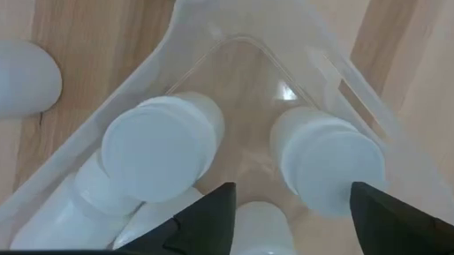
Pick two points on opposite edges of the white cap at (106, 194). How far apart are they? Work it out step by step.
Real size ≈ 3.1 cm
Edges: (83, 164), (122, 214)
Apparent size = √((122 − 83)² + (214 − 164)²) = 63 px
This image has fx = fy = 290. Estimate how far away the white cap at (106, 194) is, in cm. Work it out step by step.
Distance from the camera = focal length × real size ÷ apparent size = 290 × 3.1 ÷ 63 = 14.3 cm
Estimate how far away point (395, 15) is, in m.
0.17
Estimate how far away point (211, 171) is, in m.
0.18
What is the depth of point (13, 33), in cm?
15.5
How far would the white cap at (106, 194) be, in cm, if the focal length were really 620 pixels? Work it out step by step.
Distance from the camera = focal length × real size ÷ apparent size = 620 × 3.1 ÷ 63 = 30.5 cm
